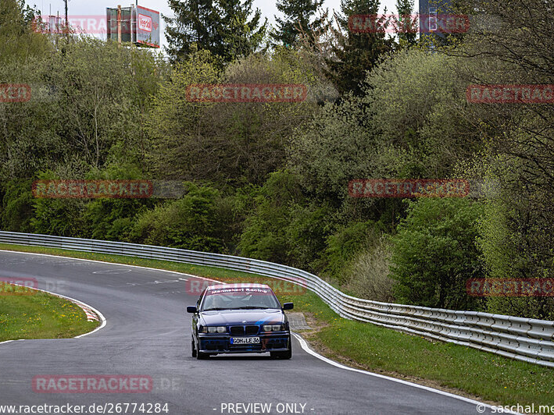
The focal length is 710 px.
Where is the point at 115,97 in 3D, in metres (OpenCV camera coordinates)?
(-13.33, -9.11, 58.38)

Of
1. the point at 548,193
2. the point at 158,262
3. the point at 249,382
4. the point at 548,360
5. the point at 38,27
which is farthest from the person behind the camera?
the point at 38,27

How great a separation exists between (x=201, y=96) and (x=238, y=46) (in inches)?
521

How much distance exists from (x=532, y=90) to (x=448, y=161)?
16.9 meters

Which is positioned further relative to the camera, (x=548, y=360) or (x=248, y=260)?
(x=248, y=260)

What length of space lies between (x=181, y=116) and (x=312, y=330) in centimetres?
3392

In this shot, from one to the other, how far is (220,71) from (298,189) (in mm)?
16347

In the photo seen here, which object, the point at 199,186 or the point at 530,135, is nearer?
the point at 530,135

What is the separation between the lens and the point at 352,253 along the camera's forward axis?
3733 cm

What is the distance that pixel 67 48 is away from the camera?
5949 centimetres

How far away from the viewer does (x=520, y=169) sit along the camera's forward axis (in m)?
20.4

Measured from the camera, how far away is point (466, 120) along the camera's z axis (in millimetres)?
31686

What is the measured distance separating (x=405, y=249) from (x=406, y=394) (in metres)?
14.5

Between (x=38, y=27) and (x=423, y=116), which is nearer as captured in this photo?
(x=423, y=116)

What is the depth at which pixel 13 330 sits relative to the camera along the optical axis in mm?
25181

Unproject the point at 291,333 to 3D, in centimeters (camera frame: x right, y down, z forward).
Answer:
(45, 387, 2182)

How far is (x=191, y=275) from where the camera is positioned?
3932 centimetres

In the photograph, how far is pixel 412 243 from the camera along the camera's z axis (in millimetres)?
23527

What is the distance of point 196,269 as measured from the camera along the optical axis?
41571 millimetres

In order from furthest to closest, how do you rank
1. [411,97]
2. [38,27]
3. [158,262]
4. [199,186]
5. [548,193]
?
[38,27] → [199,186] → [158,262] → [411,97] → [548,193]

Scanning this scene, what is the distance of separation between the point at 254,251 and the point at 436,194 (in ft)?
64.5

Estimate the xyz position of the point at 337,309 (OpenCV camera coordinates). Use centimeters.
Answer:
(233, 395, 2756)

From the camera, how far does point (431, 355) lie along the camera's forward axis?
14.9 metres
